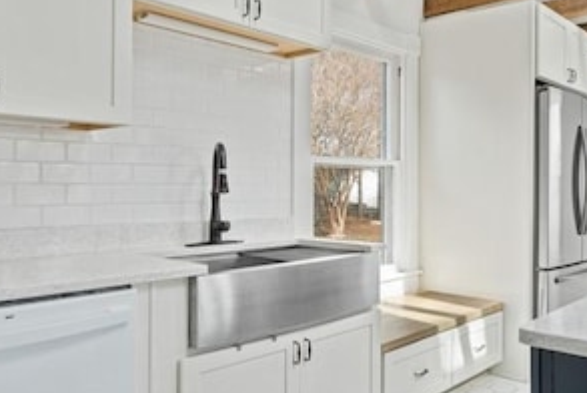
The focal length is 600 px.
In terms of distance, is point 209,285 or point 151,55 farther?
point 151,55

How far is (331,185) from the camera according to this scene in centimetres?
351

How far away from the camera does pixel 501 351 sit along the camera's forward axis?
3522mm

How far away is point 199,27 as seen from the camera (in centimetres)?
261

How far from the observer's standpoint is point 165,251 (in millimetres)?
2578

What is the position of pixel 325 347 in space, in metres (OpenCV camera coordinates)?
(0.15, 0.62, 2.50)

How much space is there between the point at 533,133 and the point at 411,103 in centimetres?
86

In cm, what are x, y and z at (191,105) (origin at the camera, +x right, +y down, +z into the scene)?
(-42, -40, 279)

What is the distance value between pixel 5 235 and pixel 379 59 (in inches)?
92.5

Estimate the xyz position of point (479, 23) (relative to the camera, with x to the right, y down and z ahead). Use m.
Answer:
(1.17, -1.09, 3.59)

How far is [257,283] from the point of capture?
2.23 metres

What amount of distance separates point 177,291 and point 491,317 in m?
2.09

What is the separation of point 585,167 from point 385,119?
139cm

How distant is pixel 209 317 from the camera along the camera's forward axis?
2122 millimetres

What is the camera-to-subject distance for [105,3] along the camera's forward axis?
219 centimetres

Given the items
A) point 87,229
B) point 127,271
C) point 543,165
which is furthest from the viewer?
point 543,165

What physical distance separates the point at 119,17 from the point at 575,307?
178 centimetres

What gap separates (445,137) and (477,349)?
1351mm

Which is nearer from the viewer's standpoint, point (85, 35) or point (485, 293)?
point (85, 35)

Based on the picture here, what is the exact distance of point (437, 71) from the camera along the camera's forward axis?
3815 millimetres

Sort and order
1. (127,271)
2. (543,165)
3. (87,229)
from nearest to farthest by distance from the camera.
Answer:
(127,271), (87,229), (543,165)

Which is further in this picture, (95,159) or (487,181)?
(487,181)

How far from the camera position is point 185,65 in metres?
2.76
